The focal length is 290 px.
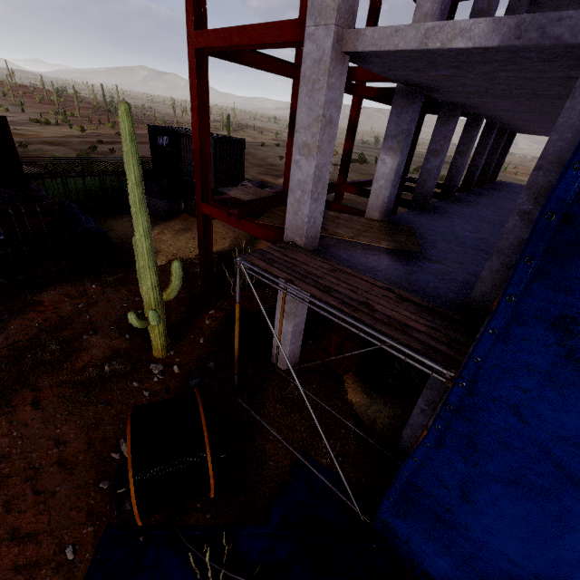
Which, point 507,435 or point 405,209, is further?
point 405,209

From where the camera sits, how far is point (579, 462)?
281cm

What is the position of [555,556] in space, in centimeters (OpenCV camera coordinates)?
(297, 299, 325)

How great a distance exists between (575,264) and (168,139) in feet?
65.5

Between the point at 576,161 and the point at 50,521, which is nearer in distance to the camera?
the point at 576,161

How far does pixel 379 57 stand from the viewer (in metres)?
5.05

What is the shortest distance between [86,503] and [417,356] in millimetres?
6353

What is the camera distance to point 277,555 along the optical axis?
187 inches

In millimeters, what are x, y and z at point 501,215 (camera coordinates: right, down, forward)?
(9389, -3317, 12867)

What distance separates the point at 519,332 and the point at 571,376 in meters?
0.54

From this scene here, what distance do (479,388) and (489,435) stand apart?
23.8 inches

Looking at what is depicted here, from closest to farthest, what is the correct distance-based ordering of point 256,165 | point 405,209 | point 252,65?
point 252,65 < point 405,209 < point 256,165

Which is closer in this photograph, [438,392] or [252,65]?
[438,392]

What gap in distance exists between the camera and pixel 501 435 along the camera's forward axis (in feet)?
10.6

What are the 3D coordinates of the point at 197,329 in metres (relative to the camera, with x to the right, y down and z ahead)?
(-3.13, 1.33, 9.77)

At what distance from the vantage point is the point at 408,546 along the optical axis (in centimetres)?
481

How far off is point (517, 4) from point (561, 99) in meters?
8.43

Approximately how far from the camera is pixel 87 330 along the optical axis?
9094mm

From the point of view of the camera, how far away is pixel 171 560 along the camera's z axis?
15.6 ft

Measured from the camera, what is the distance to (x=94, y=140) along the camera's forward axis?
5928 cm

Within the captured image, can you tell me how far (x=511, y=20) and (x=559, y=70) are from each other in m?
1.63

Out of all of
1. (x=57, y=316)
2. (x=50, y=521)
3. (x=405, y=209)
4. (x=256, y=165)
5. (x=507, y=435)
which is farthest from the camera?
(x=256, y=165)

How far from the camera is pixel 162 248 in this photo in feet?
47.5
